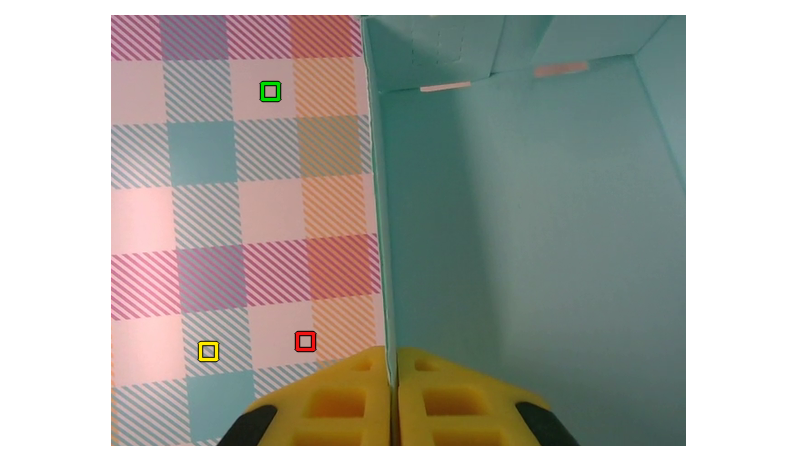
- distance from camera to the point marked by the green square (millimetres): 508
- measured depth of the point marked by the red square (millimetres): 502
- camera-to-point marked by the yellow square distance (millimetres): 482
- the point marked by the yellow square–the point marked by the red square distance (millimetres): 132
